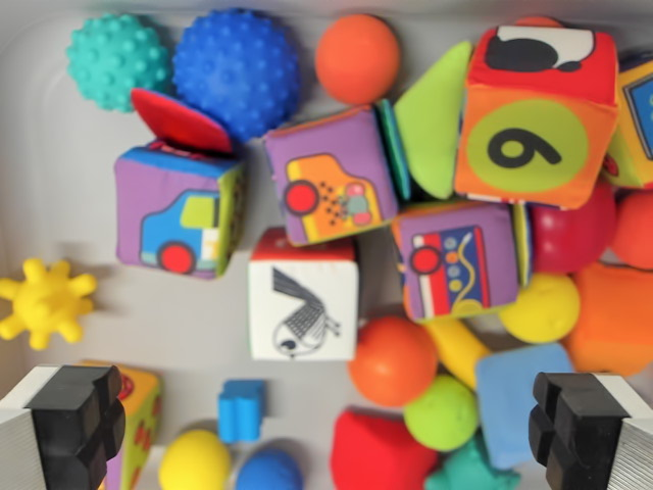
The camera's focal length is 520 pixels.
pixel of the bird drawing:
303,308
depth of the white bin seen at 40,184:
0.425 meters
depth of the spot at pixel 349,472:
0.454 meters
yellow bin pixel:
no yellow bin in this image
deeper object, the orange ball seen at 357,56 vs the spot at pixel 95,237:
the spot at pixel 95,237
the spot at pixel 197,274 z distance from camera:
0.360 meters
